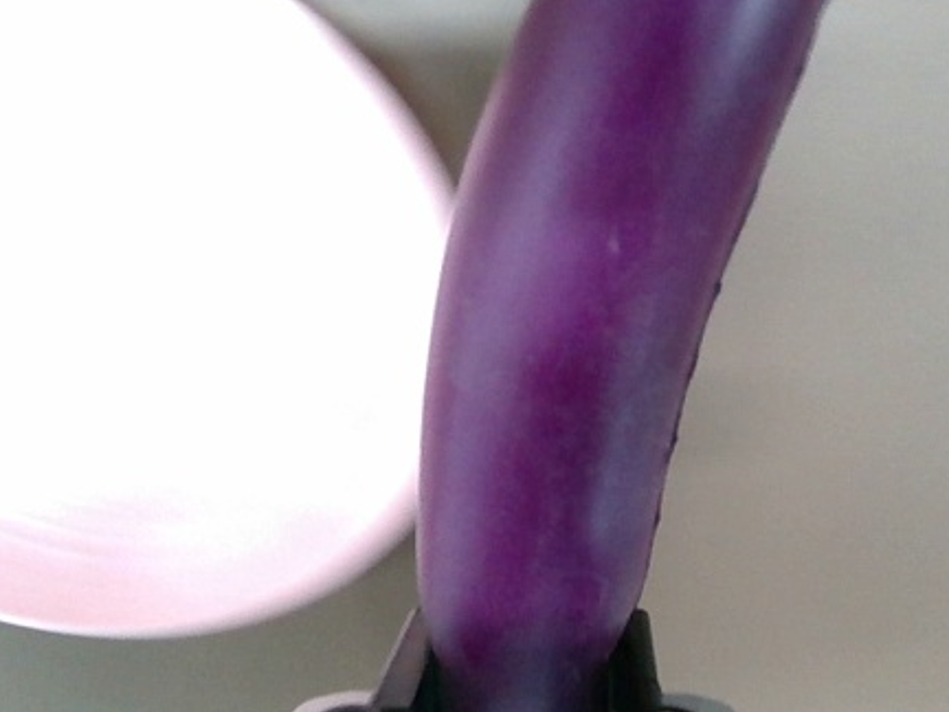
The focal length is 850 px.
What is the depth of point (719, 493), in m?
0.280
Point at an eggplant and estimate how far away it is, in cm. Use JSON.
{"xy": [657, 53], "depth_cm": 9.7}
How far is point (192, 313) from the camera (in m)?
0.236
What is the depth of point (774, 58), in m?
0.100
